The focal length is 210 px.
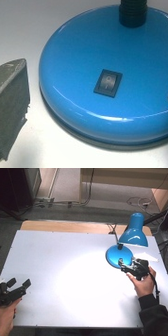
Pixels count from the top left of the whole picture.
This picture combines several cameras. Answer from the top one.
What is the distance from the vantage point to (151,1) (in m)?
0.239

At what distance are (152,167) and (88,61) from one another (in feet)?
0.288

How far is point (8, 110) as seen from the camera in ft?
0.259

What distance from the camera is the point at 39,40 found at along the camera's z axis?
0.222 meters

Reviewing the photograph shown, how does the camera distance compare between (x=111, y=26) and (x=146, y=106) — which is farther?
(x=111, y=26)

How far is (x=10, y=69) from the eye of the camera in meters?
0.087

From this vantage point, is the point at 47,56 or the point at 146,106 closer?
the point at 146,106

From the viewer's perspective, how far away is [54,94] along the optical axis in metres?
0.153

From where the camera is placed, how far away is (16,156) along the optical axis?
15.2 cm

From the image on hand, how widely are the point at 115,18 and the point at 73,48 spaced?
5.3cm

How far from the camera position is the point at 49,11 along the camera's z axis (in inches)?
9.81

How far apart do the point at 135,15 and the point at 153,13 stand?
2.5 cm

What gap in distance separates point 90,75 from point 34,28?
0.380 feet

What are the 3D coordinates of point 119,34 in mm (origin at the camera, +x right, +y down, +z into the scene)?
(31, -43, 177)

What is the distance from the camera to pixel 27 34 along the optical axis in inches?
9.04

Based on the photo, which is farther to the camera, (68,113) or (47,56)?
(47,56)

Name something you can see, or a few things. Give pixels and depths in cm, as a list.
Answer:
- black rocker switch [108,83]: 14.8 cm

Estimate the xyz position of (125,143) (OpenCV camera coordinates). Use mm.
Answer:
(28, 41, 143)
